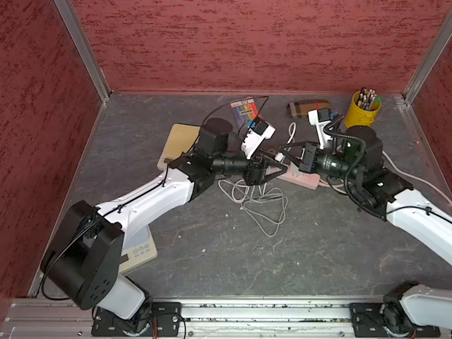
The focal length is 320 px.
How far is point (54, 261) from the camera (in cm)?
45.3
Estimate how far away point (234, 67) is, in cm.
117.1
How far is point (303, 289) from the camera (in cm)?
80.3
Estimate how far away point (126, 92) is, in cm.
128.0
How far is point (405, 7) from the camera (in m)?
0.99
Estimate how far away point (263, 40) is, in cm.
106.1
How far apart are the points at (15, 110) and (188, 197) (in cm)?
51.2
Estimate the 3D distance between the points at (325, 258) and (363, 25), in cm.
72.0
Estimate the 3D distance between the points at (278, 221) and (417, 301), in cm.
38.2
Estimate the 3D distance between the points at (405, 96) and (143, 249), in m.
1.09
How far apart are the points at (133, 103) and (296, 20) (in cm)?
66.4
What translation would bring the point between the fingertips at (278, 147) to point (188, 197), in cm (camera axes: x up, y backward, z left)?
-8.7, 14.0, 19.1
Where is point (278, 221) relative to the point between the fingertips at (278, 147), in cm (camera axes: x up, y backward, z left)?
-22.0, -14.2, -1.3
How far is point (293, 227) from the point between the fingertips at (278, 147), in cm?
28.4
